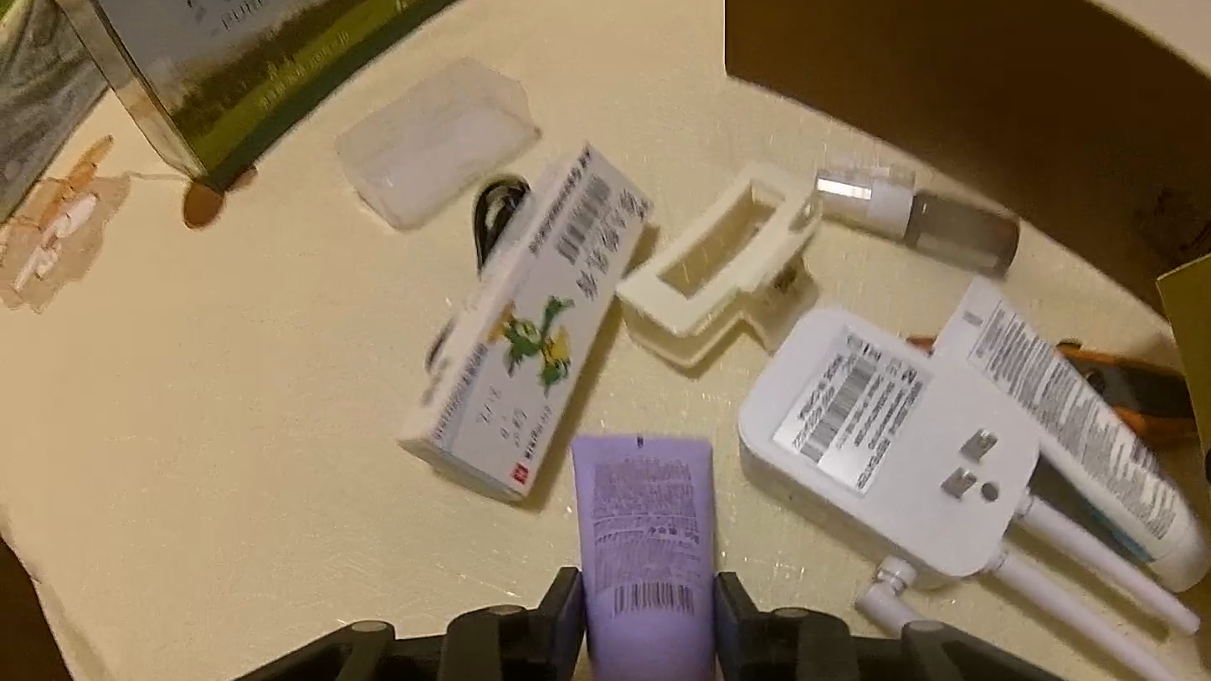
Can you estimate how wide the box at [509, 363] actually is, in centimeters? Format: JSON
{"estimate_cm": 4.3}
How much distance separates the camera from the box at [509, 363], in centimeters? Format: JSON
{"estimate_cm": 18.7}
